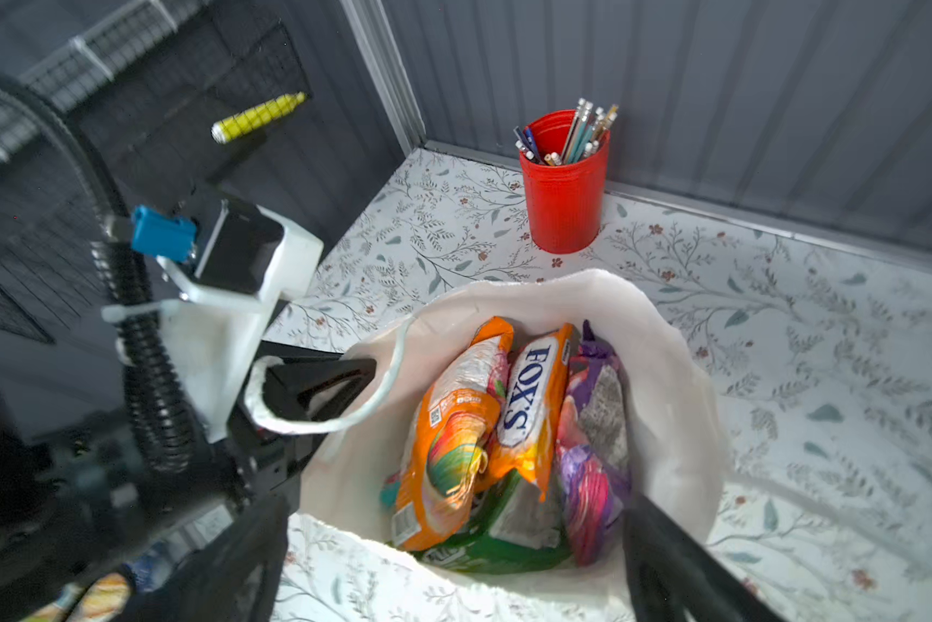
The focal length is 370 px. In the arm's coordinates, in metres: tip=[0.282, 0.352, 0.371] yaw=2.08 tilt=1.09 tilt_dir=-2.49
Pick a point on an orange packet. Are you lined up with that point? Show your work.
Orange packet: at (529, 399)
Going straight down, the gripper lands at: (530, 550)
Offset right in the image ≈ 0.017 m
Offset up in the image ≈ 0.079 m
Image right, in the arm's axes = (cos(yaw), sin(yaw)) = (cos(2.08), sin(2.08)) = (-0.487, 0.873)
Image up, in the arm's axes = (-sin(yaw), cos(yaw)) = (-0.873, -0.487)
Move = offset right · image right + offset up · image up = 0.017 · (-0.487, 0.873) + 0.079 · (-0.873, -0.487) = (-0.077, -0.024) m
New position = tip + move = (0.282, 0.352) + (-0.077, -0.024) = (0.205, 0.328) m
Distance to move = √((-0.077)² + (-0.024)²) = 0.081 m
Lined up (within 0.02 m)? 0.081 ≥ 0.02, so no
